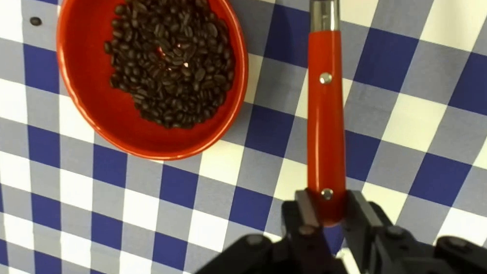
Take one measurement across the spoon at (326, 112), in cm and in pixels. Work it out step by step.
Actual size ≈ 1.6 cm
Opposite edges: (307, 113), (343, 112)
Size in pixels = √((343 − 307)² + (113 − 112)²) = 36 px
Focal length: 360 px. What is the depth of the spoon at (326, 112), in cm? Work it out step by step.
Distance = focal length × actual size / size in pixels = 360 × 1.6 / 36 = 16.0 cm
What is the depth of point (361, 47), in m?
0.296
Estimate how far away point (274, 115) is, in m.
0.332
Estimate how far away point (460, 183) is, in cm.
32.1
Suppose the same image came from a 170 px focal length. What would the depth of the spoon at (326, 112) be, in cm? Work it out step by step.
Distance = focal length × actual size / size in pixels = 170 × 1.6 / 36 = 7.6 cm
